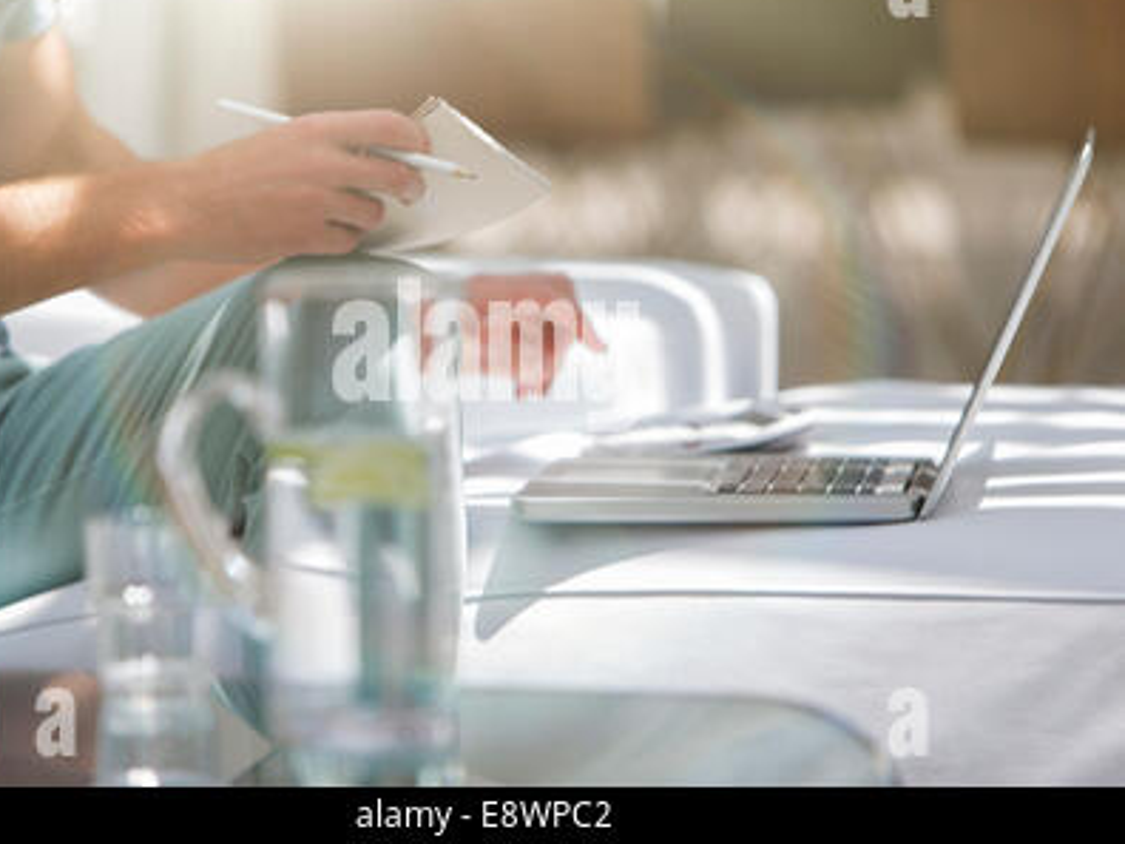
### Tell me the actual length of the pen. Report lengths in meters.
At full length, the pen measures close to 0.14 metres.

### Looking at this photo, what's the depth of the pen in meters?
Seen from the camera, the pen lies at a depth of 1.60 metres.

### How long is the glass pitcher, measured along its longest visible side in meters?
The estimate for the length of the glass pitcher is 0.21 metres.

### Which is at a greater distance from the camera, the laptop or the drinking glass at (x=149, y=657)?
Of the laptop and the drinking glass at (x=149, y=657), the one with the larger depth is the laptop.

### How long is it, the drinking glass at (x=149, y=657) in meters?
Based on the photo, the length of the drinking glass at (x=149, y=657) is estimated at 0.12 metres.

